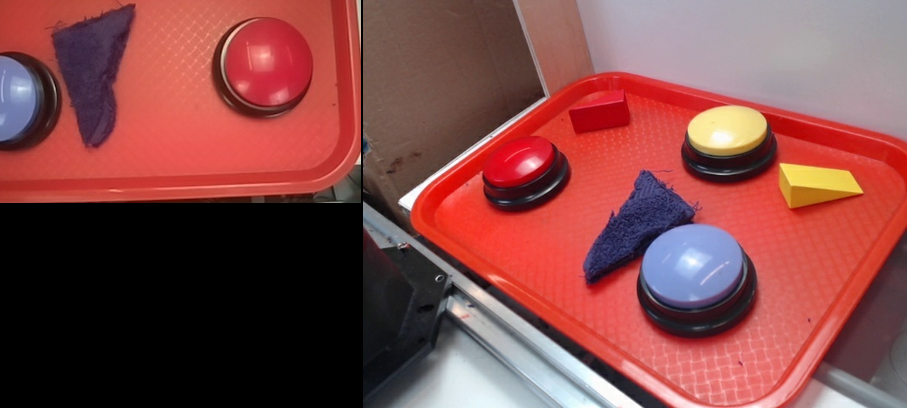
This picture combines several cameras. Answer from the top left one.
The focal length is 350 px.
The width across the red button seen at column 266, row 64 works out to 7.8 centimeters.
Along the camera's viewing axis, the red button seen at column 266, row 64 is 28.2 centimeters out.
